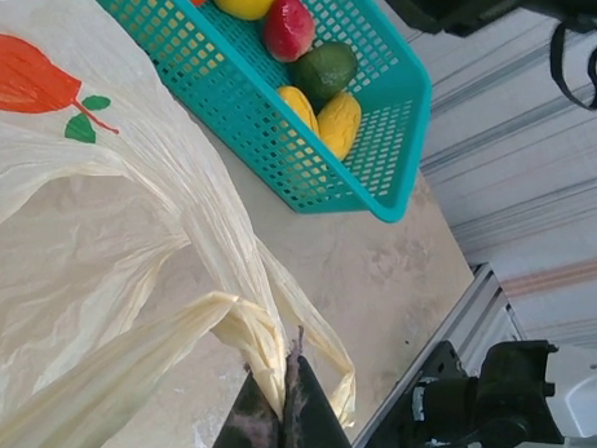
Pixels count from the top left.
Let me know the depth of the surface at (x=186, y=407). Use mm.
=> Roughly 372 millimetres.
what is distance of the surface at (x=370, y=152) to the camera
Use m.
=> Close to 0.560 metres.
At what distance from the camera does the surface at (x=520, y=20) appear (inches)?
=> It's roughly 25.9 inches from the lens.
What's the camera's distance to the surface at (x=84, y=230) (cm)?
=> Close to 34.2 centimetres.
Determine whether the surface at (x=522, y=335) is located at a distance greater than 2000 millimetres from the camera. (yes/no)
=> no
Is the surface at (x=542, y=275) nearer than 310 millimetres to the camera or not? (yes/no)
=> no
